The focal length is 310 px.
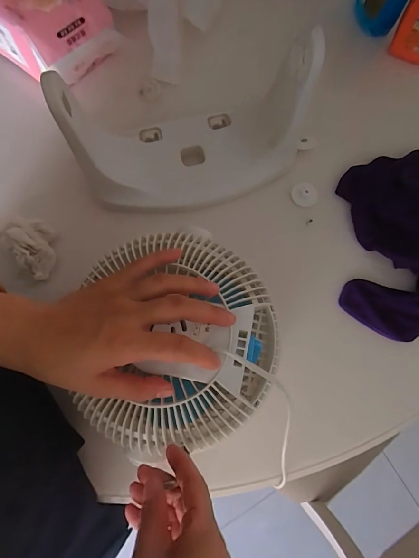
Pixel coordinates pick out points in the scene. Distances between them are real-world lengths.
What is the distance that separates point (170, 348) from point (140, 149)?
0.31m

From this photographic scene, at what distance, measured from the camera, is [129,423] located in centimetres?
25.8

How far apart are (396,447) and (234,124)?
117.0cm

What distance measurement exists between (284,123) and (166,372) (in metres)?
0.32

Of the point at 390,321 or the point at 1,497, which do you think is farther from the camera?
the point at 390,321

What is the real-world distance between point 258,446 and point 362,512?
0.96 metres

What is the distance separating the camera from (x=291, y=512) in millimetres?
946

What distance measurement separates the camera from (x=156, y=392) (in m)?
0.24

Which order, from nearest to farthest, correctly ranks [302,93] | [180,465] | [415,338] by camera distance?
[180,465]
[302,93]
[415,338]

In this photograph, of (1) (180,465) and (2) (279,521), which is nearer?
(1) (180,465)

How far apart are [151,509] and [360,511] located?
1.14 meters

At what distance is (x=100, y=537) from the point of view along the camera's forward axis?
356mm

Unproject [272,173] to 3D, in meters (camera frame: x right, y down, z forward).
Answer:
(0.085, -0.143, 0.424)

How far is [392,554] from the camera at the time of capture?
44.1 cm

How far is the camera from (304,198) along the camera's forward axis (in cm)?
42.6

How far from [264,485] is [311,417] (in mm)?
91

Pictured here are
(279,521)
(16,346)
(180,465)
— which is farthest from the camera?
(279,521)

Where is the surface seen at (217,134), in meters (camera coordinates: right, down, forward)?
(0.011, -0.200, 0.432)

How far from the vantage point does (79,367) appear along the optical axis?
211 millimetres

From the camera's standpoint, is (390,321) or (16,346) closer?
(16,346)

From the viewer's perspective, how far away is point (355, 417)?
36.4cm

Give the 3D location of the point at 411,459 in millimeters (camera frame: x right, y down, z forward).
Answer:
(661, 591, 1024)

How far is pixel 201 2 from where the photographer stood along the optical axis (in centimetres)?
47.4
